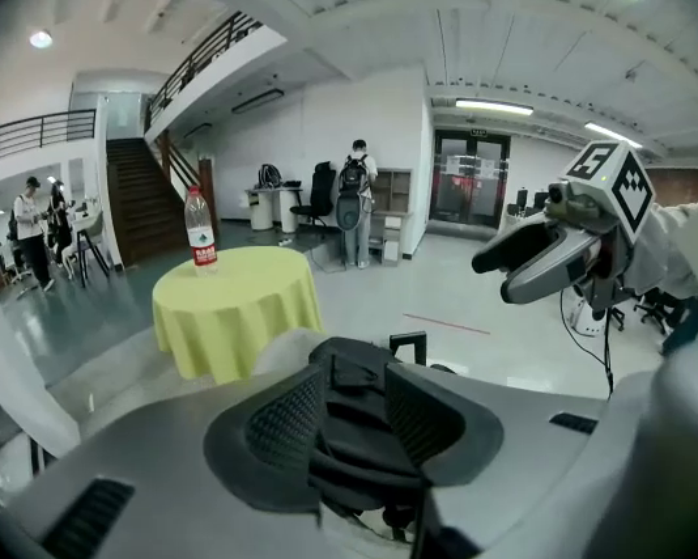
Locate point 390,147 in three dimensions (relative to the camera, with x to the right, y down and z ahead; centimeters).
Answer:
(55.1, -179.2, 230.0)

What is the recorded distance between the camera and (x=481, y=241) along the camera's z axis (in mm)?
3838

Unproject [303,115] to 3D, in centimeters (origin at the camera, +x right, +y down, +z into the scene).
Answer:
(-76.8, -266.9, 258.9)

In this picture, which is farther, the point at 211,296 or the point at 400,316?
the point at 400,316

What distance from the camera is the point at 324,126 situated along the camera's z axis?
99.89 inches

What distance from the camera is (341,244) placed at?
279.1 centimetres

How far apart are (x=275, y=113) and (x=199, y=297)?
3.90m

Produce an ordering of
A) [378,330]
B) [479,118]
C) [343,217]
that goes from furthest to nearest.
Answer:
1. [479,118]
2. [343,217]
3. [378,330]

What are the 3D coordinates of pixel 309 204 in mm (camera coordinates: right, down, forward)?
(-684, -1259, 3160)

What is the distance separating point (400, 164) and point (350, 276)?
166.2 centimetres

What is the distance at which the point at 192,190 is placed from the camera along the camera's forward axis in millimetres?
523

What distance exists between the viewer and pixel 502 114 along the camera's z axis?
2408 millimetres

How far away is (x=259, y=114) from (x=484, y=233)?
5633mm

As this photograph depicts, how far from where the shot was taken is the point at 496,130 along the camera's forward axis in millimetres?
2861

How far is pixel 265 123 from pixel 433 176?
153.00 inches

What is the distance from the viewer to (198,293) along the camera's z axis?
532 millimetres

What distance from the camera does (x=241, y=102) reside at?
2.64 meters

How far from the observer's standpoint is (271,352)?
25.9cm

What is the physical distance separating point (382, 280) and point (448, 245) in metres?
2.12

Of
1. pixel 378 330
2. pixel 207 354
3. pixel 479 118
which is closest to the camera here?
pixel 207 354

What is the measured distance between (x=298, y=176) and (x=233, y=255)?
280.1cm

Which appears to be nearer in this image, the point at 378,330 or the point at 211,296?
the point at 211,296

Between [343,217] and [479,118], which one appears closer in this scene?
[343,217]
